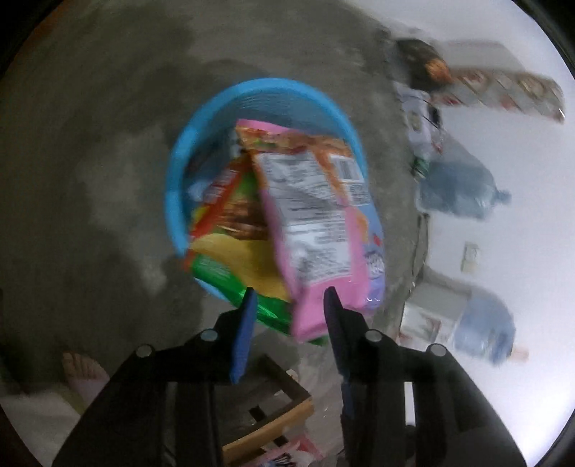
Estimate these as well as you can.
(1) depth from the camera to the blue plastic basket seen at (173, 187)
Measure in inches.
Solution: 5.9 inches
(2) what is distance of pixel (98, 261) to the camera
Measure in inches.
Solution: 10.7 inches
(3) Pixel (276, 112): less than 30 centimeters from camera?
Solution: yes
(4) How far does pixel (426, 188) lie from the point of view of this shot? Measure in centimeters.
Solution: 84.7 centimeters
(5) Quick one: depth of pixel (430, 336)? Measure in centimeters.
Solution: 100.6 centimeters
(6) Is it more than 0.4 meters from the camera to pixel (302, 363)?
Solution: yes
